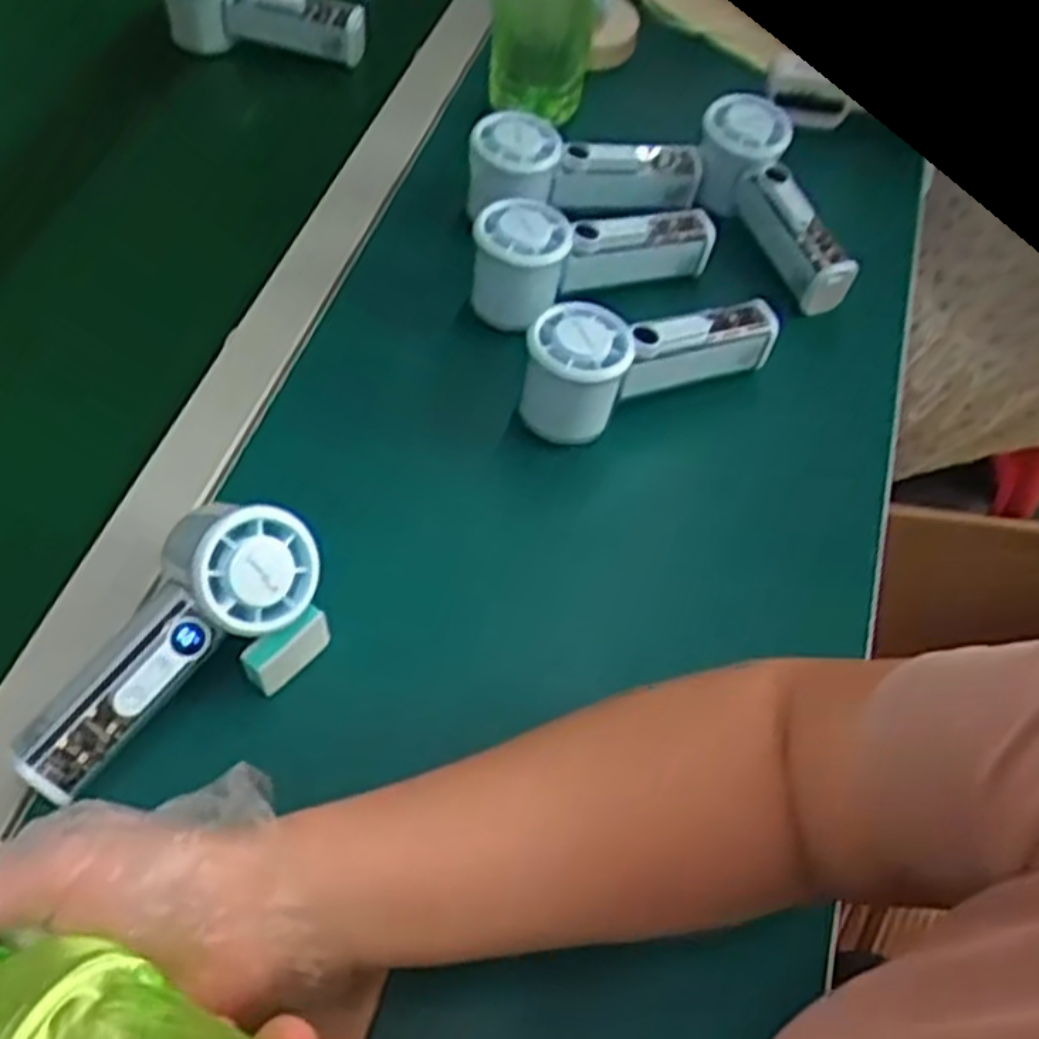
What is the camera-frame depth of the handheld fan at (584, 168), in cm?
68.8
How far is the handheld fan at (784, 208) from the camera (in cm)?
68.9
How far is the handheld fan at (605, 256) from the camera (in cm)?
63.8
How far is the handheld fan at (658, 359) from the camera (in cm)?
59.9
